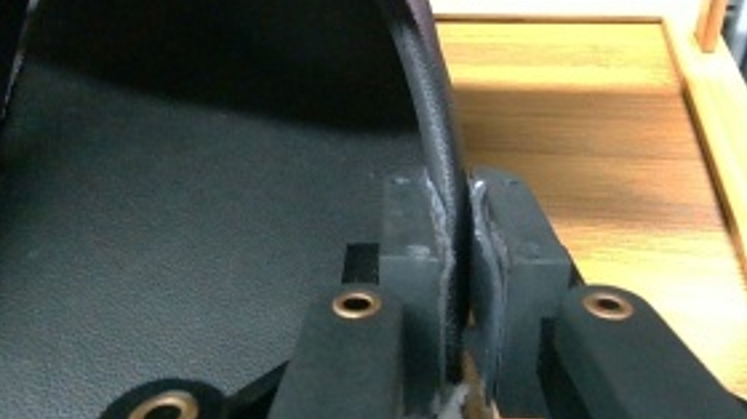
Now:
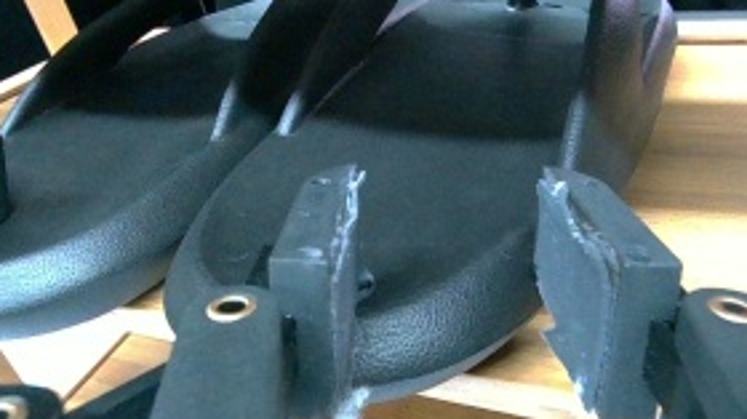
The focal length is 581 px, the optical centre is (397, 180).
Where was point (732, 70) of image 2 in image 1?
[501, 52]
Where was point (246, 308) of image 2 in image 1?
on the gripper
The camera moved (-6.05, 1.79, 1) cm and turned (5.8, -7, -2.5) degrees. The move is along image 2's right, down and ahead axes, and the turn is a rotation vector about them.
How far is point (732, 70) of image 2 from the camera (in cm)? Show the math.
Same point in image 1: (501, 52)
Lens distortion: small
Without the rotation = (501, 52) rotated by (-5.8, 7, 2.5) degrees = (578, 116)
Parallax in x = 578 - 732 = -154 px
Pixels from centre = 578 - 397 = 181 px
Depth = (focal length · move right - pixels from centre · move ahead) / parallax = (581 · (-6.05) - 181 · 1) / (-154) = (-3515.05 - 181) / (-154) = -3696.05 / (-154) = 24.0 cm
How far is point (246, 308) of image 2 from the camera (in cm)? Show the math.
Same point in image 1: it moves with the camera, so can't triangulate
Depth ≈ 7.0 cm
